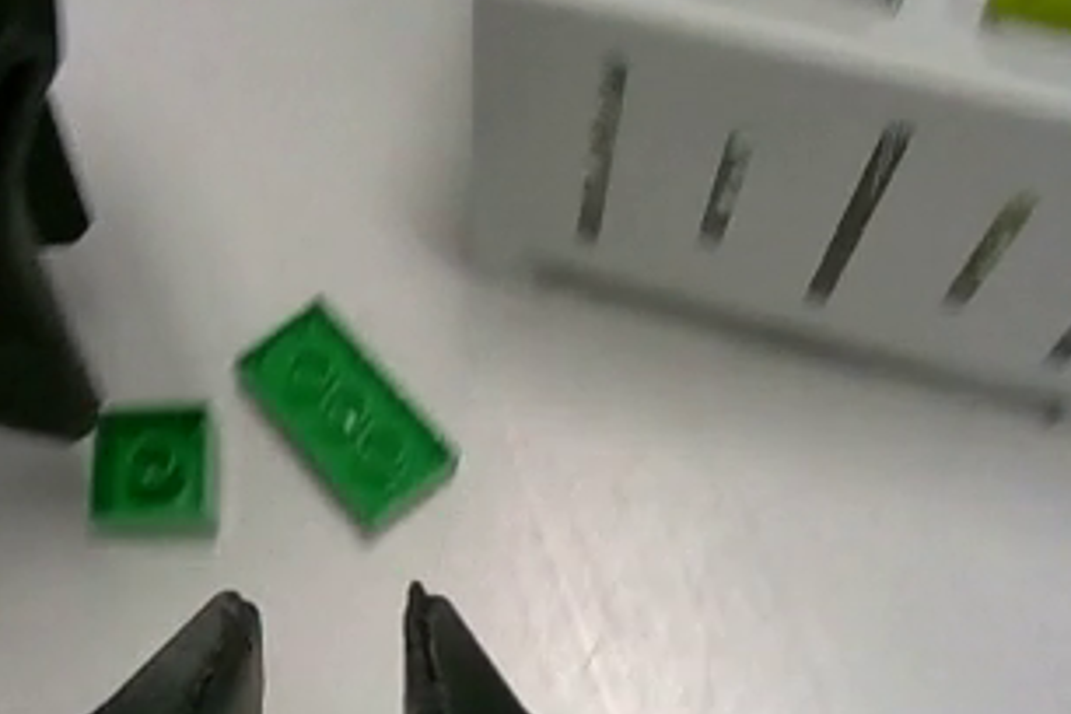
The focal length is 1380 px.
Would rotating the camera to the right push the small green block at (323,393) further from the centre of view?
yes
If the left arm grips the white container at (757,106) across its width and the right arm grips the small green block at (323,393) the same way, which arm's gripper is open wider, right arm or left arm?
left arm
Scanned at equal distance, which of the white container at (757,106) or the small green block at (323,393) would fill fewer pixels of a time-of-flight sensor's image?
the small green block
